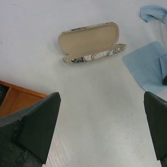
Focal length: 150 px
Query: Guess how far the open patterned case @ (90,42) is from the lens. Answer in centimetres.
Result: About 38.2 cm.
Query: how long is the thing, the open patterned case @ (90,42)
Answer in centimetres.
Result: About 15.6 cm.
